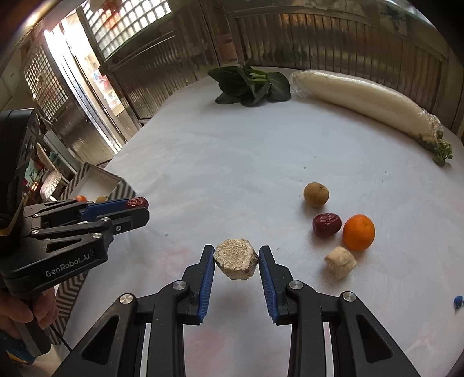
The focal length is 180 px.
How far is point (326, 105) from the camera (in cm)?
25.8
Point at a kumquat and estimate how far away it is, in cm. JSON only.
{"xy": [358, 233], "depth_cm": 12.1}
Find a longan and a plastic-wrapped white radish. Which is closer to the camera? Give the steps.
Longan: pixel (315, 194), depth ~ 15.3 cm
Plastic-wrapped white radish: pixel (365, 100), depth ~ 19.7 cm
Comparison: 15.3 < 19.7
Closer: longan
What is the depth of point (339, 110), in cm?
24.4
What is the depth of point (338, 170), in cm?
18.2
